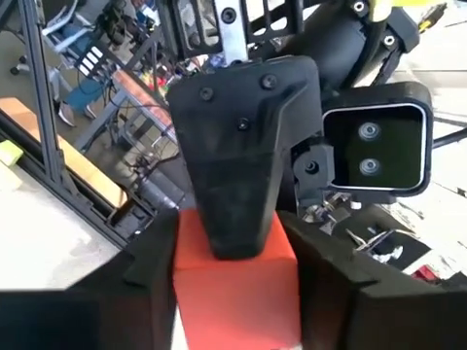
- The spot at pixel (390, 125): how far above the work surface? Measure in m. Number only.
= 0.356
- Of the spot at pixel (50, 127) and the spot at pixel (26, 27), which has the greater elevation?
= spot at pixel (26, 27)
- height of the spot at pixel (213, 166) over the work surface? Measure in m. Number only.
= 0.295
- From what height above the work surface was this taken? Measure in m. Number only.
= 0.315
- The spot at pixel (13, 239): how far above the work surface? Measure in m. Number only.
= 0.000
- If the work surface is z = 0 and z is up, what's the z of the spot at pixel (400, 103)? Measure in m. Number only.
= 0.364
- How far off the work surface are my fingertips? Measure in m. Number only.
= 0.280
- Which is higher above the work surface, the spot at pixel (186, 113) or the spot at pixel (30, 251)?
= spot at pixel (186, 113)
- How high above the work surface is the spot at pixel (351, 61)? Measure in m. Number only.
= 0.379
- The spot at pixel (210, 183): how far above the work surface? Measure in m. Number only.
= 0.292
